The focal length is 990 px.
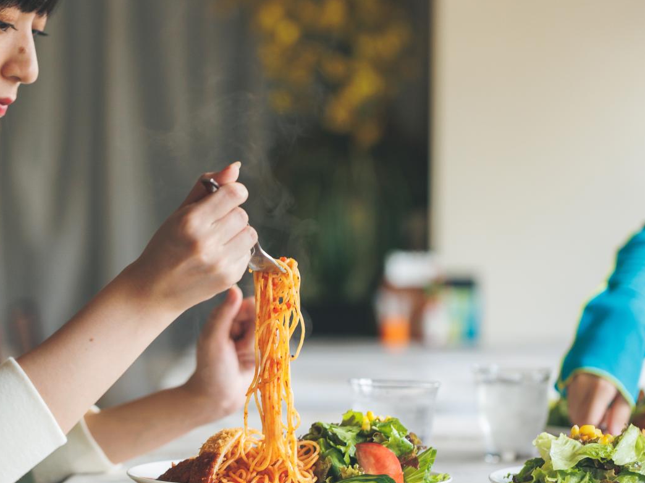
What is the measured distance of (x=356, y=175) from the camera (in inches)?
167

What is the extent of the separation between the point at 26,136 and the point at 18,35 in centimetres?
325

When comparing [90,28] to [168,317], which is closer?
[168,317]

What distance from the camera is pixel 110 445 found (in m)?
1.34

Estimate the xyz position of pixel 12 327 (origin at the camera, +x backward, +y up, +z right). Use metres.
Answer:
(-3.11, -0.27, -0.98)

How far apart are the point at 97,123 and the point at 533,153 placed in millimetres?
1887

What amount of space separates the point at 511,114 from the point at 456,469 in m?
2.69

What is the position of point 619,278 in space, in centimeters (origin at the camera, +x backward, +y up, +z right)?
(-171, -6, 51)

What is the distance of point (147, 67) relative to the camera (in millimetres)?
4409

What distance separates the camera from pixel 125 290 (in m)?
0.99

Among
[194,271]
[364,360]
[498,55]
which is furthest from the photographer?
[498,55]

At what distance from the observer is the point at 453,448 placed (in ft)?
4.81

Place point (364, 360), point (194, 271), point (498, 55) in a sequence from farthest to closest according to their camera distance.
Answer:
point (498, 55) > point (364, 360) > point (194, 271)

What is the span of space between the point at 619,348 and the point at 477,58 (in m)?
2.47

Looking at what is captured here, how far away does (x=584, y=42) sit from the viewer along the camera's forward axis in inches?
149

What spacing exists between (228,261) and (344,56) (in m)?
3.44

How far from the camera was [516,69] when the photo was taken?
3800 mm

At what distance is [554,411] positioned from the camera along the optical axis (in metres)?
1.52

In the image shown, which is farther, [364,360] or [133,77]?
[133,77]

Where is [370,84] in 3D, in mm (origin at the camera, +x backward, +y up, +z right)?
(-4206, 663, 202)

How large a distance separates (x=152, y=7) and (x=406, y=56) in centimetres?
115

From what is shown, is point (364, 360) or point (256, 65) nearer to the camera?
point (364, 360)

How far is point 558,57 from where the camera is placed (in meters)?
3.79
